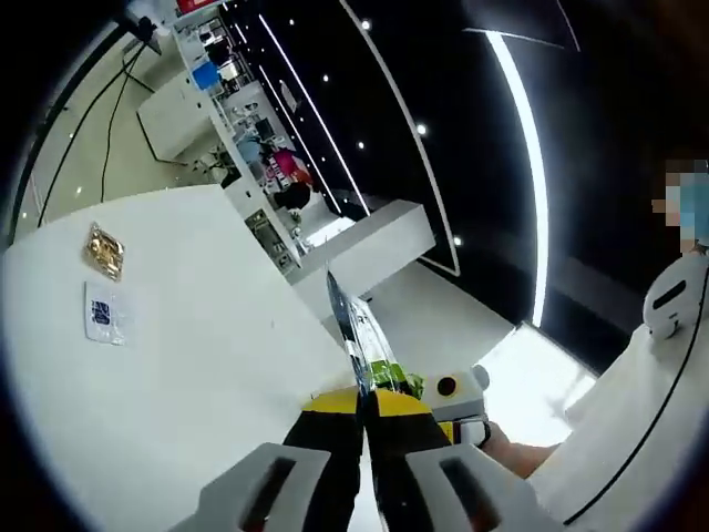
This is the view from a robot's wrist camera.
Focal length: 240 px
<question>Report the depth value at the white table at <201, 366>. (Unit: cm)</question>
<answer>23.6 centimeters.</answer>
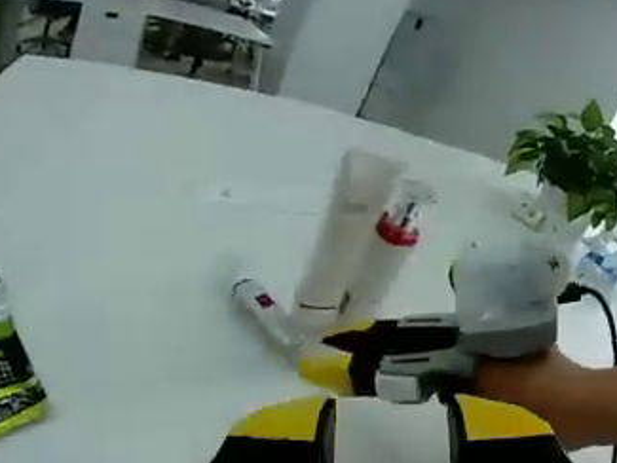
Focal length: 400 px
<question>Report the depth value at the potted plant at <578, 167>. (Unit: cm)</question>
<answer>81.5 centimeters.</answer>
